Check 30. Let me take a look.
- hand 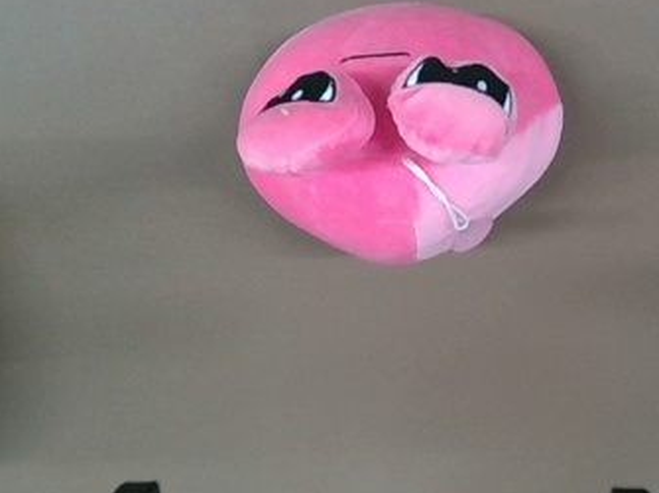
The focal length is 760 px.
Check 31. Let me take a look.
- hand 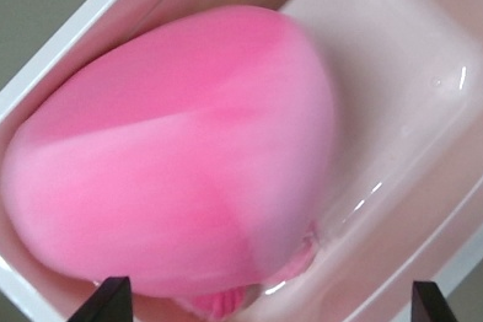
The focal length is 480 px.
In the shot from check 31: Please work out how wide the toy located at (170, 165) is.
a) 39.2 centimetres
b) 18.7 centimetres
b
